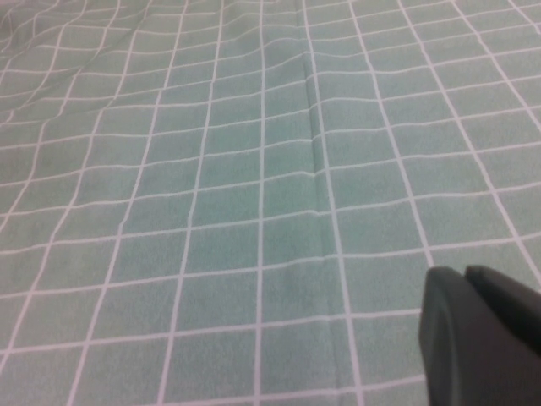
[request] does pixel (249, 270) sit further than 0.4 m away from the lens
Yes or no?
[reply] No.
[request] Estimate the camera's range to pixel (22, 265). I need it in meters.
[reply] 0.328 m.
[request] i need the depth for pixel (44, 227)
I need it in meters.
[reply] 0.352 m.
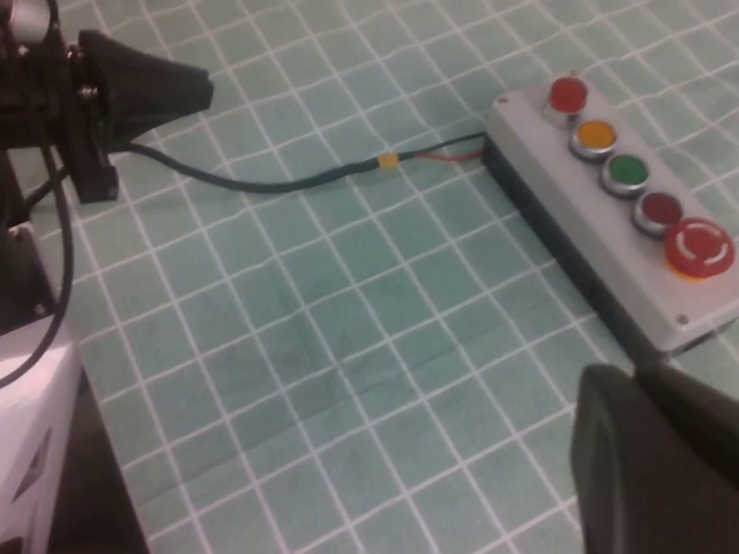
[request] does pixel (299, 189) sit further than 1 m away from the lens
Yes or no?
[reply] No.
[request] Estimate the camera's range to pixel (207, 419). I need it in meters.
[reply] 0.450 m.
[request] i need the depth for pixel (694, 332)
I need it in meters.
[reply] 0.421 m.
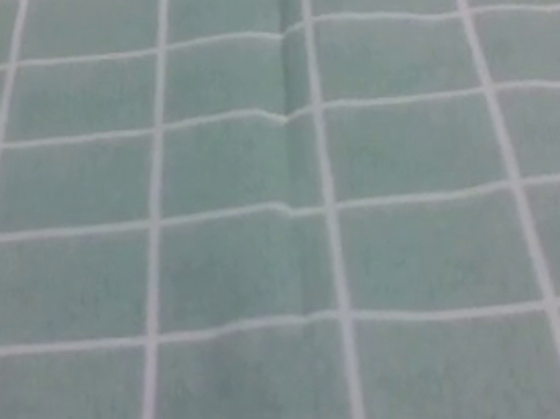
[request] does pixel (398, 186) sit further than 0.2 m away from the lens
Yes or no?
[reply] Yes.
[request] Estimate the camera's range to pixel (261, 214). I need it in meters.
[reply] 0.315 m.
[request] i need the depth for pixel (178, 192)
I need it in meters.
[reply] 0.325 m.
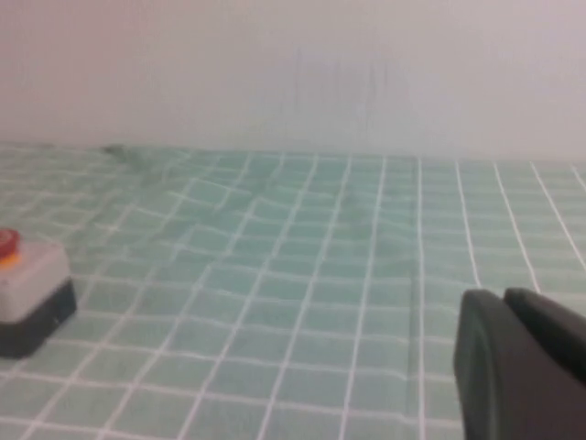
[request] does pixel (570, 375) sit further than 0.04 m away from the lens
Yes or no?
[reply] Yes.
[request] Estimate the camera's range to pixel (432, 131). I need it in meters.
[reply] 0.726 m.
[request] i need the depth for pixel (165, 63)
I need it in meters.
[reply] 0.765 m.
